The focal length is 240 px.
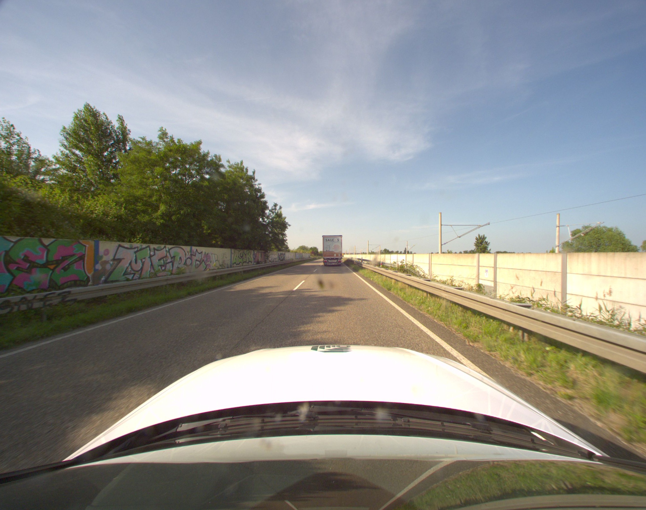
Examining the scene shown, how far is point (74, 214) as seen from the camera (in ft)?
37.5

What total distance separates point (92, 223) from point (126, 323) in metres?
10.8

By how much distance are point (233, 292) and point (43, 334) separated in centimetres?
548

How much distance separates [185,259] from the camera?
14.6m

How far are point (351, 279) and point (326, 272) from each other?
6.46 meters

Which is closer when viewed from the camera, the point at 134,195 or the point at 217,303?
the point at 217,303

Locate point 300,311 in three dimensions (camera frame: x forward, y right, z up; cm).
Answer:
(643, -72, -151)

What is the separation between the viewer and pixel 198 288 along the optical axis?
10.1m

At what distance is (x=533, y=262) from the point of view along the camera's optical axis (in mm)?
13975

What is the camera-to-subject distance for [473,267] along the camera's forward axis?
769 inches

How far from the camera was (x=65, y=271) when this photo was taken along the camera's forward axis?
8003 mm

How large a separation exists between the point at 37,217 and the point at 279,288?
9.79 metres

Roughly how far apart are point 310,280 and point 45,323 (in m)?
10.5

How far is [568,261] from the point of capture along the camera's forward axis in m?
11.9

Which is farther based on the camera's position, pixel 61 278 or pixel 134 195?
pixel 134 195

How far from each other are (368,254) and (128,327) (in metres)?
76.1

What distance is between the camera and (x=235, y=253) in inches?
869

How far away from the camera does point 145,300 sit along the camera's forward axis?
7414mm

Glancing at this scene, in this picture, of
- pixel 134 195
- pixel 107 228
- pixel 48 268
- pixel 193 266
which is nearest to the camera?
pixel 48 268

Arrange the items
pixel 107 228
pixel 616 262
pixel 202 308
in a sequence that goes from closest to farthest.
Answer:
pixel 202 308
pixel 616 262
pixel 107 228

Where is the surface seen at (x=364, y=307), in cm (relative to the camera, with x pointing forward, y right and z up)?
(687, 106, -152)

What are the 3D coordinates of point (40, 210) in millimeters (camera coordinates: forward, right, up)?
(8832, -10498, 1562)

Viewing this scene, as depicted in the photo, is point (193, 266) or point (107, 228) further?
point (193, 266)
